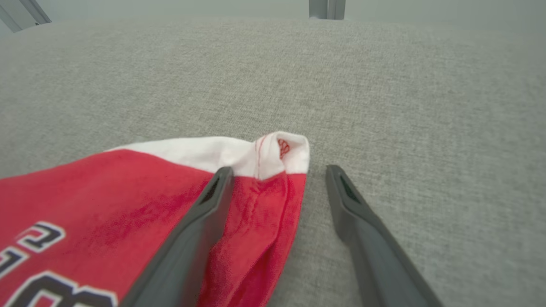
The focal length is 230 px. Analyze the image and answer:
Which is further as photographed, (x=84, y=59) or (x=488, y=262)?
(x=84, y=59)

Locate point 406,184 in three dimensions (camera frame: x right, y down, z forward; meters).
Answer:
(0.055, 0.013, 0.096)

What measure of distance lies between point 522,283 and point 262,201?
0.089 m

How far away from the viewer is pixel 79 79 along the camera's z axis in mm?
185

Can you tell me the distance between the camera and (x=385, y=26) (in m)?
0.185

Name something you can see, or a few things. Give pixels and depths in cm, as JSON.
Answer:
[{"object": "garment", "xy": [270, 155], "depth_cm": 9.7}]

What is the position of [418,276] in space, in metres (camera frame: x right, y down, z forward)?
(0.038, 0.032, 0.060)

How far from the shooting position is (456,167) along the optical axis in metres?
0.098

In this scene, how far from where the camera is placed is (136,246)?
0.268 feet

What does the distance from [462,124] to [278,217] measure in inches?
3.96

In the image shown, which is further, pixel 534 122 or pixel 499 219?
pixel 534 122

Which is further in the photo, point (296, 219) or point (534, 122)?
point (534, 122)

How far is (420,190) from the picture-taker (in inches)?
3.69

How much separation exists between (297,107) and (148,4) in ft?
2.345

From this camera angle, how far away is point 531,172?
0.305 ft

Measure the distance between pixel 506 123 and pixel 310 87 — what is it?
98mm

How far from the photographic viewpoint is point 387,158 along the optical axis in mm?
105

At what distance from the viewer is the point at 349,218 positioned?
8.0cm
